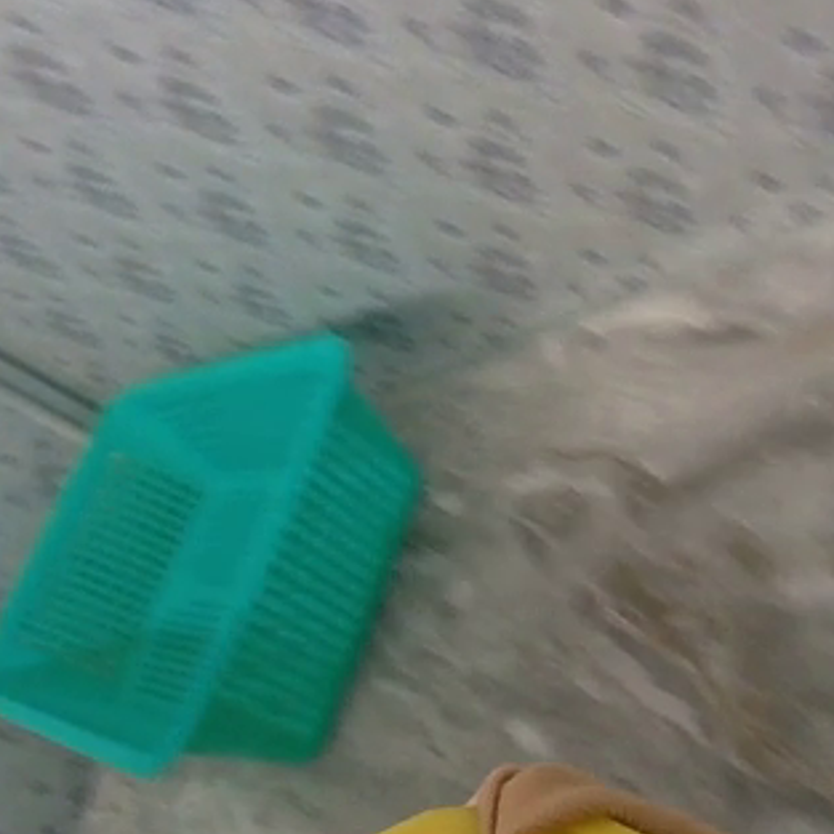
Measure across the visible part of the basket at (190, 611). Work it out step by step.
Real size ≈ 26.1 cm
Edge pixels: (125, 768), (308, 339)
Size in pixels = sqrt((308 - 125)^2 + (768 - 339)^2) = 466 px
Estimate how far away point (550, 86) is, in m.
0.52
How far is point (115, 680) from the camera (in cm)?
80.0
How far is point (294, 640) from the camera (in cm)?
56.9
